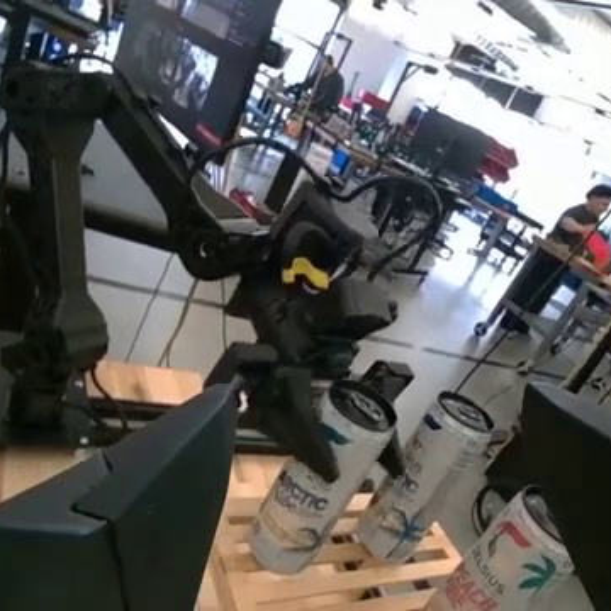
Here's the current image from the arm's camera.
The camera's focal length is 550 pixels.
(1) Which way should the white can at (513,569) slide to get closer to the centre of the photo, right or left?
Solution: left
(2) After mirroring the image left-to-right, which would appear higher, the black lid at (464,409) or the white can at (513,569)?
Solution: the black lid
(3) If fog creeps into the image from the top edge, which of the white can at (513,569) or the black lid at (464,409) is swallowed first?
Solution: the black lid
